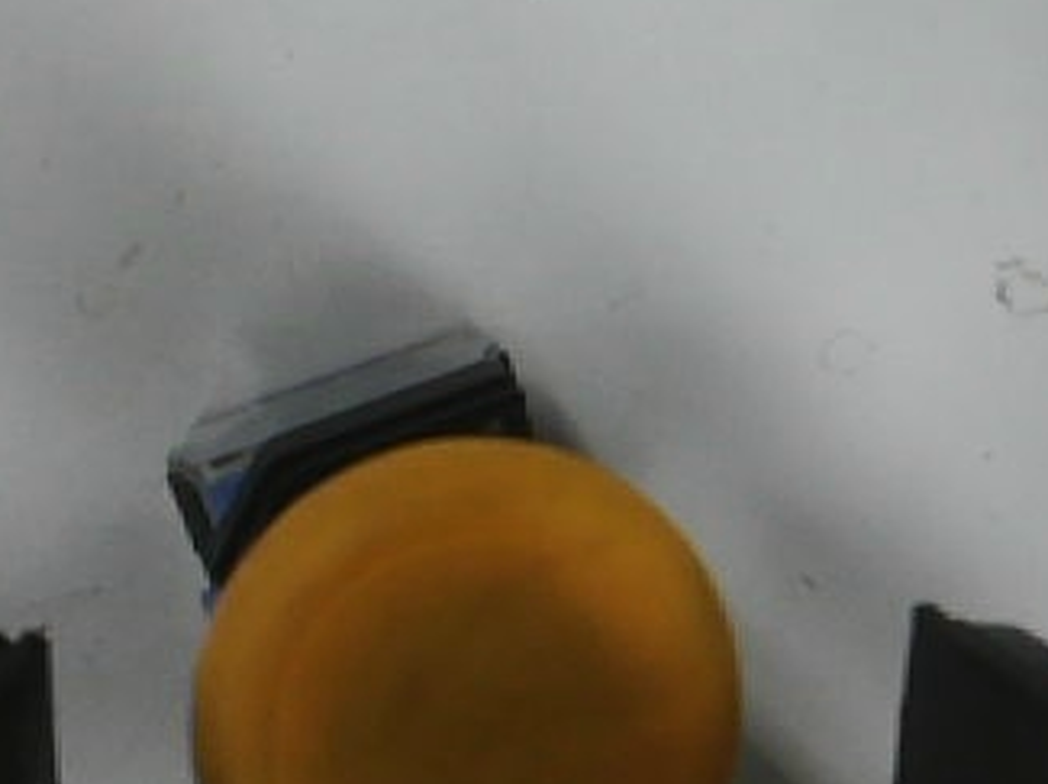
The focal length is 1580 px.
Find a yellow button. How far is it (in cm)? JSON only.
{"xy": [469, 675], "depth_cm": 10.7}
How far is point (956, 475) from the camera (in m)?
0.19
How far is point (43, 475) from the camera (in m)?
0.18
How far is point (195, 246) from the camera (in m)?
0.17
